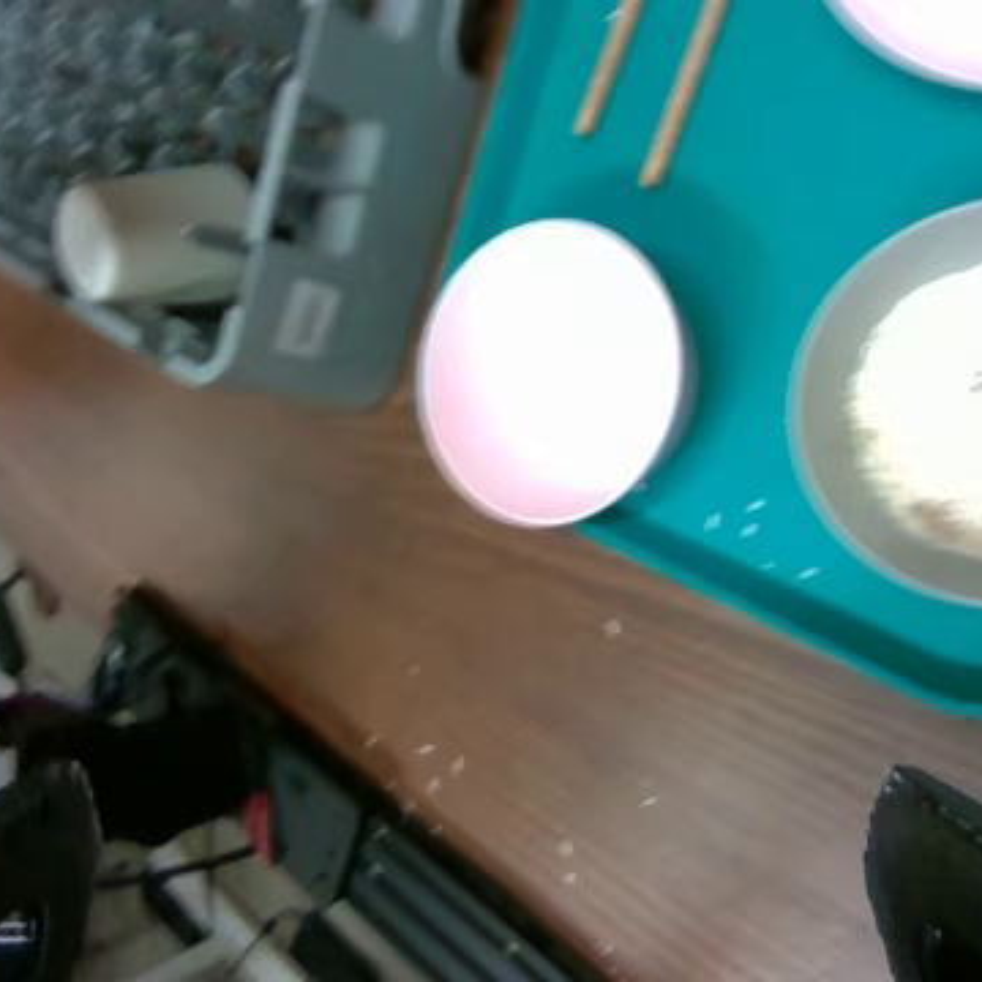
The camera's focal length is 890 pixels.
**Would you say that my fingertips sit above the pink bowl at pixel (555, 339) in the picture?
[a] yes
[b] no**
b

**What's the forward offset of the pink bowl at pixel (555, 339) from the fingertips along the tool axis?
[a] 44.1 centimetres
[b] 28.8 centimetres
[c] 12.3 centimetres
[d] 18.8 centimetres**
b

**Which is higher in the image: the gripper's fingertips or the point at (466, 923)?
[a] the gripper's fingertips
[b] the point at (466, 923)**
a

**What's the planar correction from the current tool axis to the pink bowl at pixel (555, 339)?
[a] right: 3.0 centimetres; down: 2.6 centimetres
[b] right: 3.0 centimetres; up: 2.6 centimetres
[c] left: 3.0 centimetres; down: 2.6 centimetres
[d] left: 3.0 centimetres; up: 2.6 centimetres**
a

